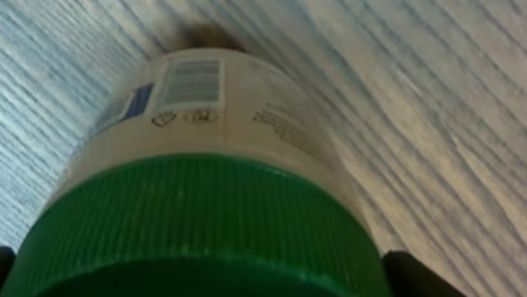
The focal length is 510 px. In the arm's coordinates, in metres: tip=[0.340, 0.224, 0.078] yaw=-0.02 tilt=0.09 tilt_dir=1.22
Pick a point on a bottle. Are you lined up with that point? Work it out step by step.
Bottle: at (186, 130)
Going straight down, the gripper lands at: (208, 110)
Error right in the picture ≈ -0.005 m
Error up in the picture ≈ 0.029 m (measured in the arm's xy plane; from this camera angle, the point appears below the landing spot)
Picture right, in the arm's axes = (cos(yaw), sin(yaw)) = (cos(-0.02), sin(-0.02)) = (1.000, -0.020)
Picture up, in the arm's axes = (-sin(yaw), cos(yaw)) = (0.020, 1.000)
Move = error right × picture right + error up × picture up = -0.005 × (1.000, -0.020) + 0.029 × (0.020, 1.000) = (-0.004, 0.029) m
Goal = tip + move = (0.340, 0.224) + (-0.004, 0.029) = (0.336, 0.253) m
Distance to move = √((-0.004)² + 0.029²) = 0.029 m
Lined up (within 0.02 m)? 0.029 ≥ 0.02, so no
